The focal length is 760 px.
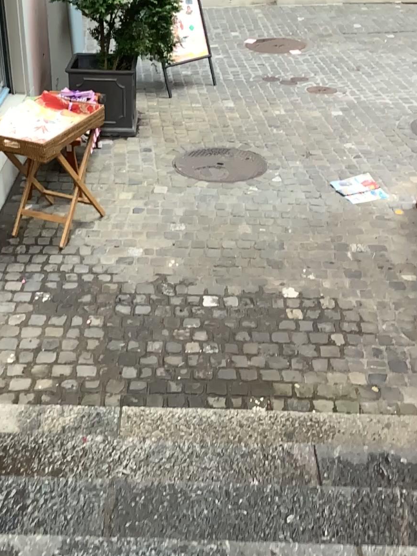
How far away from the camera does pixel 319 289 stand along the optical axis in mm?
4332

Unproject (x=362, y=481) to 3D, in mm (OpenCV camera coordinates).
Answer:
(526, 697, 2682)

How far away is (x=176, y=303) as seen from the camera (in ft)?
13.8

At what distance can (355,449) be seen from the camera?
2.99 m

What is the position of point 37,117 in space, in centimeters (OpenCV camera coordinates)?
(-101, -95, 443)

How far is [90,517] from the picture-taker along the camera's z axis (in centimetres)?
231

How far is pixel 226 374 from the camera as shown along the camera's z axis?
368 centimetres

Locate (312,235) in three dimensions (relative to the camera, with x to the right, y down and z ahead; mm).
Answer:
(650, -268, 4795)

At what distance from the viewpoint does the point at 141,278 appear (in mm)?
4371

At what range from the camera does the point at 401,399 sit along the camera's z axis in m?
3.51

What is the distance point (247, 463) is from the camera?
2803 mm

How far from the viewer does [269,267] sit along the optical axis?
4499 millimetres
